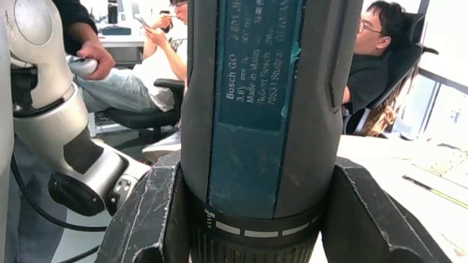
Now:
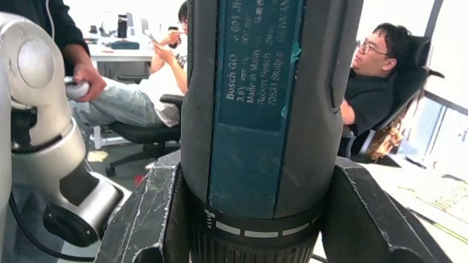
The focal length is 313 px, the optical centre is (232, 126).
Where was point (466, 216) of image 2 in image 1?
[461, 179]
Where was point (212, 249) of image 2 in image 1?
on the gripper
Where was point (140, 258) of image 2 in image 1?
on the gripper
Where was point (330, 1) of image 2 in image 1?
on the gripper
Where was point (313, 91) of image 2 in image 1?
on the gripper
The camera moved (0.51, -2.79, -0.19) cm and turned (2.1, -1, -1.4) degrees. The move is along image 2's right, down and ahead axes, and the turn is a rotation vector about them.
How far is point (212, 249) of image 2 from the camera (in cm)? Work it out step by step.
In image 1: it moves with the camera, so can't triangulate
Depth ≈ 7.9 cm
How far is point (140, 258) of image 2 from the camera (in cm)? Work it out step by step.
In image 1: it moves with the camera, so can't triangulate
Depth ≈ 5.7 cm
